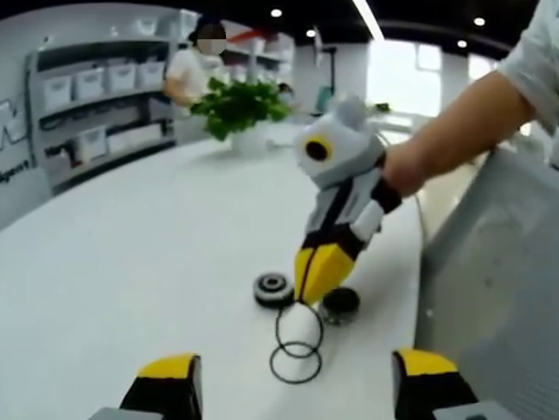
> Find the depth of point [96, 201]. [meters]
0.602m.
> Point [396, 220] is how far from point [399, 244], in meters?
0.079m.
> From the camera, how far is point [275, 137], in meters?
1.298m.
